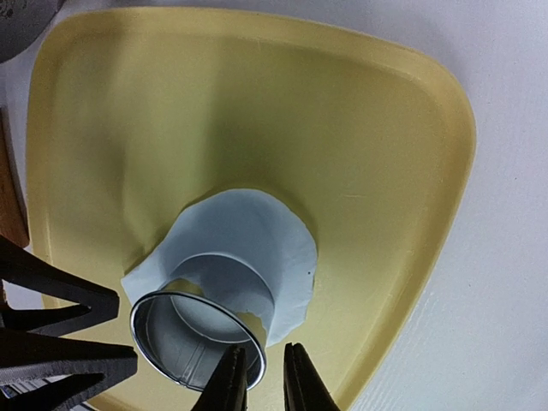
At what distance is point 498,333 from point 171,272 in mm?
194

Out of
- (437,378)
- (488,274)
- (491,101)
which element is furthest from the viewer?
(437,378)

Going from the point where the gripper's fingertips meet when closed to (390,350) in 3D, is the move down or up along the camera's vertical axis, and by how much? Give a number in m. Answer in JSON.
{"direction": "down", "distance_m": 0.030}

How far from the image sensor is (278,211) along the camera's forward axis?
4.95 inches

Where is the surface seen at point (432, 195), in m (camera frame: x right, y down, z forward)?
(0.072, -0.005, 0.115)

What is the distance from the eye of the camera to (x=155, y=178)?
0.135m

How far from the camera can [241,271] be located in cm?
12.7

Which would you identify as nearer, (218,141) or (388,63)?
(388,63)

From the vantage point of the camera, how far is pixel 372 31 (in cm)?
10.3

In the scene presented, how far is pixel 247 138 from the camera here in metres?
0.122

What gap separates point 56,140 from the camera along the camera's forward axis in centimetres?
13.9

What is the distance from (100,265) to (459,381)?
243 mm

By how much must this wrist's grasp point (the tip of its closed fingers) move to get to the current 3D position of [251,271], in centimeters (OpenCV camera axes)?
(-1.0, -2.2, 3.5)

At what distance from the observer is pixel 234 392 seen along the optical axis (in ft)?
0.228

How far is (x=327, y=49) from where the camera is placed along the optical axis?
10.6 centimetres

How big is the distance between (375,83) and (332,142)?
0.031 m

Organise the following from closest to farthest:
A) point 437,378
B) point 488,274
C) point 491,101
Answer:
point 491,101 < point 488,274 < point 437,378

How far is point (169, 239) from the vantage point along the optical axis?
0.139 metres

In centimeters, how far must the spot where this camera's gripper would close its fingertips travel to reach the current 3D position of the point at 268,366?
7.7

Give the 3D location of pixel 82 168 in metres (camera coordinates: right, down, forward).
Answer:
(-0.103, -0.021, 0.141)

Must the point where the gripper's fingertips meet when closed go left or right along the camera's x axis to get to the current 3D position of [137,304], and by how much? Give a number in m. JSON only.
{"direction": "left", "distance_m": 0.056}

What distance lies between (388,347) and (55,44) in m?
0.246

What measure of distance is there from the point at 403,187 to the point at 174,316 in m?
0.123

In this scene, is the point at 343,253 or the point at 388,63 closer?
the point at 388,63

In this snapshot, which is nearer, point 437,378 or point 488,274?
point 488,274

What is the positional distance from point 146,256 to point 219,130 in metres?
0.078

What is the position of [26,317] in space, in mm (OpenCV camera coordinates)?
(-118, 54, 103)
